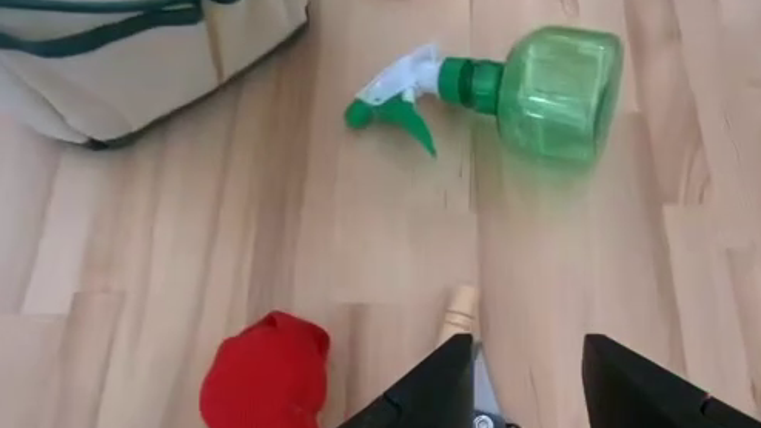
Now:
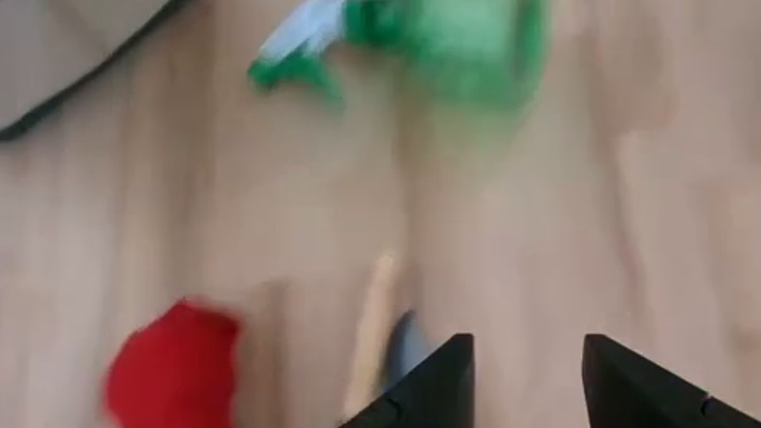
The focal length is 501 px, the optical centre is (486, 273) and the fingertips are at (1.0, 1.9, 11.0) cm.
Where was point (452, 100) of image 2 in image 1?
[524, 160]
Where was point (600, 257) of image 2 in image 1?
[645, 308]
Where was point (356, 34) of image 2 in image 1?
[452, 92]
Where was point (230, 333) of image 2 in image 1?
[321, 347]
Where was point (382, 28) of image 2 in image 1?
[475, 90]
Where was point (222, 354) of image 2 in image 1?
[312, 367]
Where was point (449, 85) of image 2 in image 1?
[524, 147]
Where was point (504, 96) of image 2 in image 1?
[573, 161]
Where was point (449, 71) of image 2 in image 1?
[531, 135]
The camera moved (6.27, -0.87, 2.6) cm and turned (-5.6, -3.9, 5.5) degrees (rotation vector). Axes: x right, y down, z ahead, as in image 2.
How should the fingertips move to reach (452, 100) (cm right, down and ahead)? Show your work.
Same point in image 1: (524, 160)
Lens distortion: small
Corrected for the turn = (524, 160) rotated by (5.6, 3.9, -5.5) degrees = (546, 101)
Disparity in x = 546 - 452 = 94 px
Pixels from centre = 546 - 486 = 60 px
Depth = (focal length * move right - pixels from centre * move ahead) / disparity = (501 * 6.27 - 60 * 2.6) / 94 = (3141.27 - 156) / 94 = 2985.27 / 94 = 31.8 cm
Right of the camera = (x - centre x) * depth / focal length = (452 - 486) * 31.8 / 501 = -2.2 cm
Down from the camera = (y - centre y) * depth / focal length = (100 - 273) * 31.8 / 501 = -11.0 cm
From the fingertips = (right, down, depth) - fingertips = (-2.2, -11.0, 31.8) - (1.0, 1.9, 11.0) = (-3.2, -12.9, 20.8) cm
Would the fingertips close on that exact spot? no
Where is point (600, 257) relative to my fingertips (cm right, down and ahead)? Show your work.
Same point in image 1: (645, 308)
Lens distortion: small
Corrected for the turn = (645, 308) rotated by (5.6, 3.9, -5.5) degrees = (684, 242)
Disparity in x = 684 - 600 = 84 px
Pixels from centre = 684 - 486 = 198 px
Depth = (focal length * move right - pixels from centre * move ahead) / disparity = (501 * 6.27 - 198 * 2.6) / 84 = (3141.27 - 514.8) / 84 = 2626.47 / 84 = 31.3 cm
Right of the camera = (x - centre x) * depth / focal length = (600 - 486) * 31.3 / 501 = 7.1 cm
Down from the camera = (y - centre y) * depth / focal length = (257 - 273) * 31.3 / 501 = -1.0 cm
From the fingertips = (right, down, depth) - fingertips = (7.1, -1.0, 31.3) - (1.0, 1.9, 11.0) = (6.1, -2.9, 20.3) cm
Would the fingertips close on that exact spot? no
